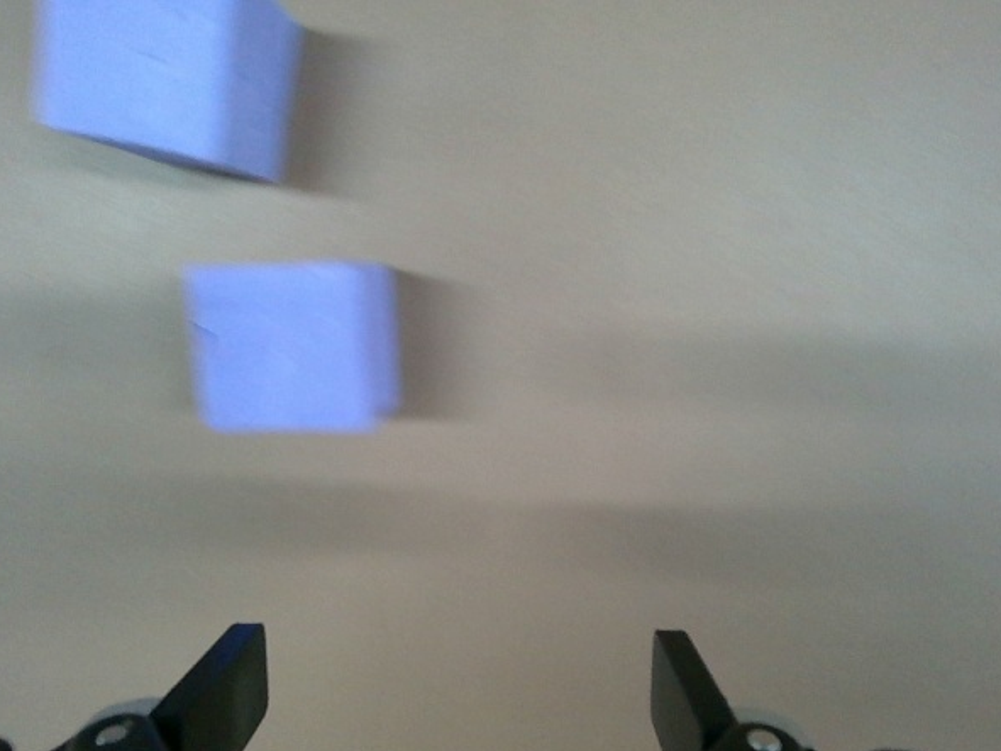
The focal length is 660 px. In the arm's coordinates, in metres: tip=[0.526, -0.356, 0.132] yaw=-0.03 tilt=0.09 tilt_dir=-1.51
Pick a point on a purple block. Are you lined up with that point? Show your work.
Purple block: pixel (185, 83)
Where the gripper would land: (476, 498)
Offset right in the picture ≈ -0.088 m
Offset up in the picture ≈ 0.159 m
Picture right, in the arm's axes = (cos(yaw), sin(yaw)) = (cos(-0.03), sin(-0.03)) = (1.000, -0.030)
Picture up, in the arm's axes = (-sin(yaw), cos(yaw)) = (0.030, 1.000)
Move = offset right * picture right + offset up * picture up = -0.088 * (1.000, -0.030) + 0.159 * (0.030, 1.000) = (-0.083, 0.162) m
Target = tip + move = (0.526, -0.356) + (-0.083, 0.162) = (0.443, -0.194) m
Distance to move = sqrt((-0.083)^2 + 0.162^2) = 0.182 m
Lined up (within 0.02 m)? 0.182 >= 0.02, so no
